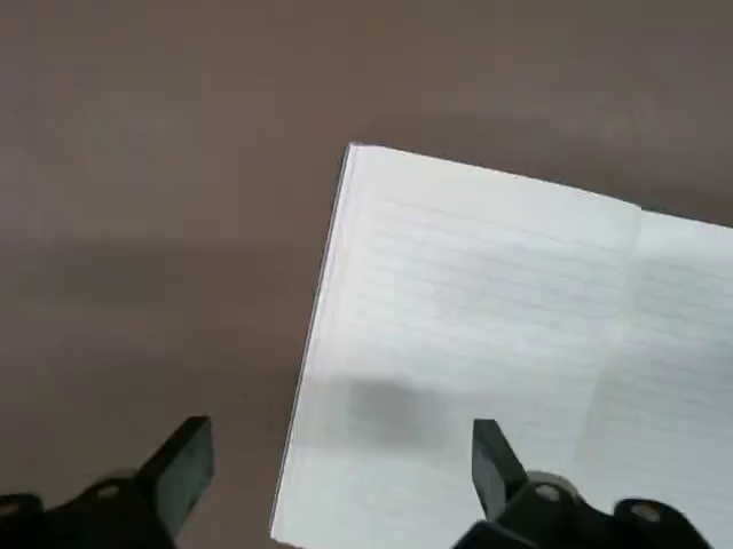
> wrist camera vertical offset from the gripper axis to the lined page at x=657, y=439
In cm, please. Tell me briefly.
Go 3.7 cm down.
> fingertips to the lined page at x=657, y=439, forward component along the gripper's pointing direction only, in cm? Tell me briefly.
6.4 cm along the approach axis.
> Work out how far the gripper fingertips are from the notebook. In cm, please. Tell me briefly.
Something like 12.1 cm.
